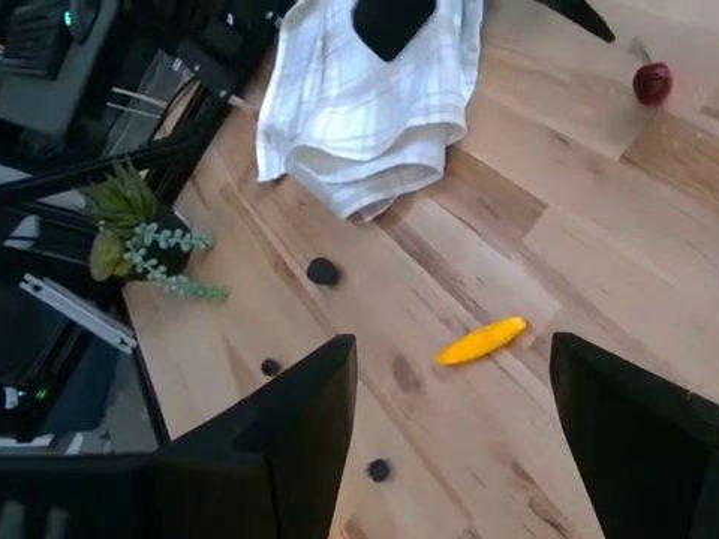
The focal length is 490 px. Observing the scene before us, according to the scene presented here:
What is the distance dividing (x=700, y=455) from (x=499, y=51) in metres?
0.370

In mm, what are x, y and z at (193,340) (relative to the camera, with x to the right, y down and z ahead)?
(-177, 77, 548)

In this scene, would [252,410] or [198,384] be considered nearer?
[252,410]

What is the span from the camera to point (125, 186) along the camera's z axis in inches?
21.28

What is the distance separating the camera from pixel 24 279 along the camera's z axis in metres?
0.631

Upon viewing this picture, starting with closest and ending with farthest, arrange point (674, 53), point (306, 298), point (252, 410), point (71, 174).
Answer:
point (252, 410)
point (674, 53)
point (306, 298)
point (71, 174)

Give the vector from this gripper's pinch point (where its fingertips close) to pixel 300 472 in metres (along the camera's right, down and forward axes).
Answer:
(-0.031, 0.011, -0.037)

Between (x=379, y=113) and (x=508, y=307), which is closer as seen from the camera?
(x=508, y=307)

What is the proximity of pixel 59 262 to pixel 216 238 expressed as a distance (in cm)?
23.4

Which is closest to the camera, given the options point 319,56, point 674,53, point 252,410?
point 252,410

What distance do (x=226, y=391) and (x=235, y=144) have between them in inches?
11.51

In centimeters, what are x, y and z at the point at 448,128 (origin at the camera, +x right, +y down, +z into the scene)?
(6.6, -10.4, 35.1)

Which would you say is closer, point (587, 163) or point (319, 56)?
point (587, 163)

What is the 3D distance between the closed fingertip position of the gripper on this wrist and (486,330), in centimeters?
20.2

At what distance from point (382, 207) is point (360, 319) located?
93mm

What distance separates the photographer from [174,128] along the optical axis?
0.682 meters

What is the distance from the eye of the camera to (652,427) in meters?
0.064

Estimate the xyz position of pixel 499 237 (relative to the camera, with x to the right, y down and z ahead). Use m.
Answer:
(0.096, -0.022, 0.322)

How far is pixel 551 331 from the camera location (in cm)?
28.1

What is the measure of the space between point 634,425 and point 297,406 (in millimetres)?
50

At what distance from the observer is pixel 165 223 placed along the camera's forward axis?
0.565m

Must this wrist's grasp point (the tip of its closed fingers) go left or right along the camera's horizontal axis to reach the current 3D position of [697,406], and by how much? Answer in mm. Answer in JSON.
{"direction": "right", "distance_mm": 26}

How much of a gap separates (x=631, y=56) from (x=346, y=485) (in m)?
0.352

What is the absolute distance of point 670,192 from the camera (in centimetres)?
25.4

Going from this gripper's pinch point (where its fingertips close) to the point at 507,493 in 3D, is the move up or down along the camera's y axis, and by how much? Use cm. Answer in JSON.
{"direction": "down", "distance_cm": 11.3}

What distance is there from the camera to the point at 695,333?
0.229 meters

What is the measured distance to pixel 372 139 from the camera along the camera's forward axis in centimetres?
39.8
